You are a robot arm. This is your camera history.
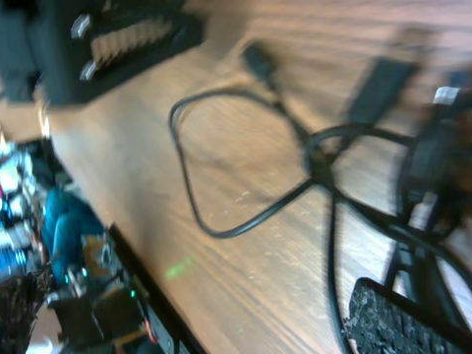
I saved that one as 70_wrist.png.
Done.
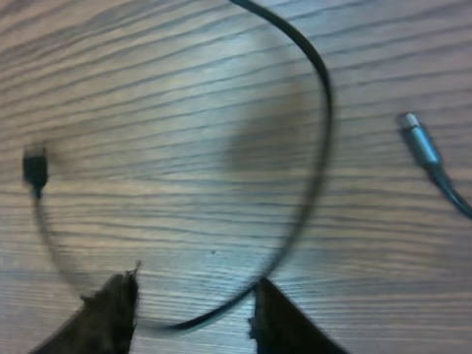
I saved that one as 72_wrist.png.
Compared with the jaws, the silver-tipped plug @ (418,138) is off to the right.
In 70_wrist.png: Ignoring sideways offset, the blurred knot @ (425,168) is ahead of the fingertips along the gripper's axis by 48 mm.
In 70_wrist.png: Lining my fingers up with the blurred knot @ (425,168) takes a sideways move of 94 mm to the right.
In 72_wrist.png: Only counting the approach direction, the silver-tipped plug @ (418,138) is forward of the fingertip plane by 84 mm.
